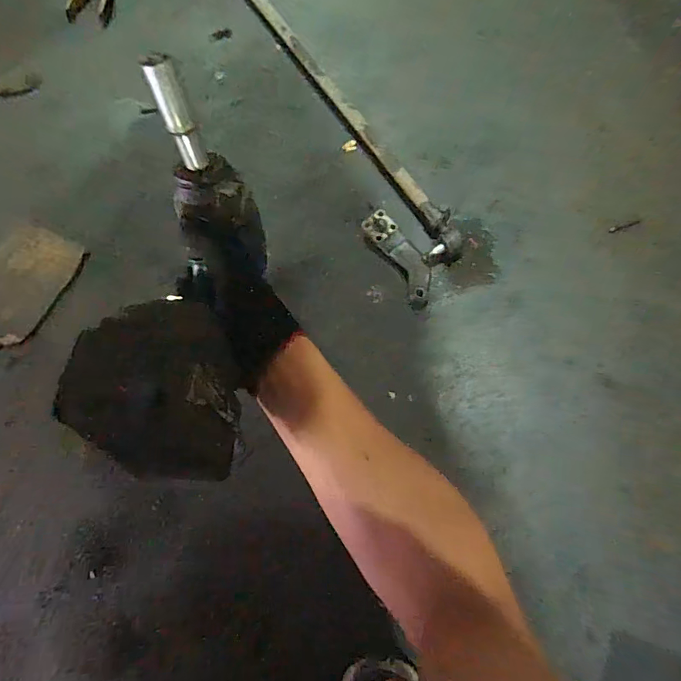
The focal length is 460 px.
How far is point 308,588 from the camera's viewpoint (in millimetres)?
676

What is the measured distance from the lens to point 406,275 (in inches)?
33.14

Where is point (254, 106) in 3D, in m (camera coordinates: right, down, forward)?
(-0.177, -0.490, 1.053)

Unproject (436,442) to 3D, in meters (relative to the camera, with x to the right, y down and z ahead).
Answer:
(0.161, 0.171, 0.741)

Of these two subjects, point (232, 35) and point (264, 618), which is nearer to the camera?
point (264, 618)

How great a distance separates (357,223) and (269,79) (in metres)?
0.413

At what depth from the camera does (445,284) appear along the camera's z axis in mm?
832

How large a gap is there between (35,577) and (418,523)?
72.1 cm

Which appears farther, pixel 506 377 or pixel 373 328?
pixel 373 328

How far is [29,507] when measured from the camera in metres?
0.768

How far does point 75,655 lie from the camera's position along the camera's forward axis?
66.4 centimetres

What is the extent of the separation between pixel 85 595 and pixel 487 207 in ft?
3.082

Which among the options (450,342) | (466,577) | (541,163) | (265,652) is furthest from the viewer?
(541,163)

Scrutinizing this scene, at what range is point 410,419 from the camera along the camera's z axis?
0.764 meters

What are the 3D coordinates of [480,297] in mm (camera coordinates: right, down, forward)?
(252, -72, 817)

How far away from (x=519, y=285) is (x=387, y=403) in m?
0.328

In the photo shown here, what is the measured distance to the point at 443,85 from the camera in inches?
41.08

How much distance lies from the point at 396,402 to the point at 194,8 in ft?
3.436

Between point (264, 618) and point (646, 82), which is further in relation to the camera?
point (646, 82)

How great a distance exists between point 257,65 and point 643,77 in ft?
2.863

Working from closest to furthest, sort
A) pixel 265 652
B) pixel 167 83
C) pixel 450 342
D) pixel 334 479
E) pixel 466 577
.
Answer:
pixel 466 577 < pixel 334 479 < pixel 167 83 < pixel 265 652 < pixel 450 342

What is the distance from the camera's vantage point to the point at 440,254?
0.838 m

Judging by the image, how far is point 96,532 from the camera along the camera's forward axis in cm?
73.1
